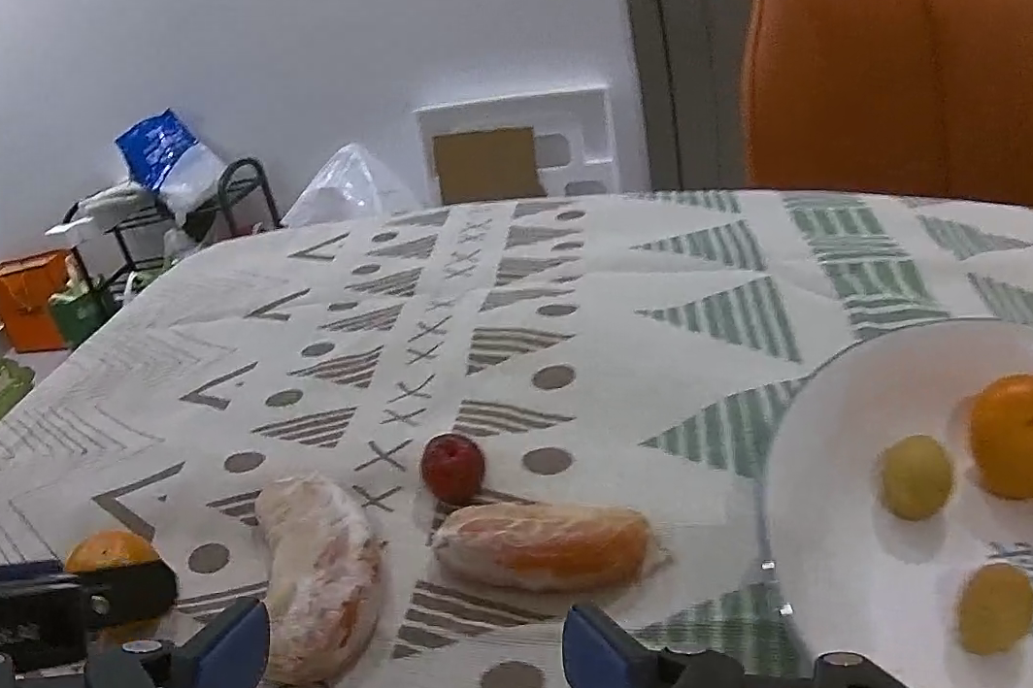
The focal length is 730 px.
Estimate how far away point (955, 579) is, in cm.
17.2
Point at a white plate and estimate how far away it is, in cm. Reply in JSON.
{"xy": [857, 589], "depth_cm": 17.6}
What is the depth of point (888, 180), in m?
0.542
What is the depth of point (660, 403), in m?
0.271
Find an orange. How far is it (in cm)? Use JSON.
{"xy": [1019, 423], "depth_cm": 16.9}
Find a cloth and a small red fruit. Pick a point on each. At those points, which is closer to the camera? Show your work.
Cloth: at (620, 348), depth ≈ 29.9 cm
Small red fruit: at (452, 462), depth ≈ 25.2 cm
Comparison: 25.2 < 29.9
Closer to the camera: small red fruit
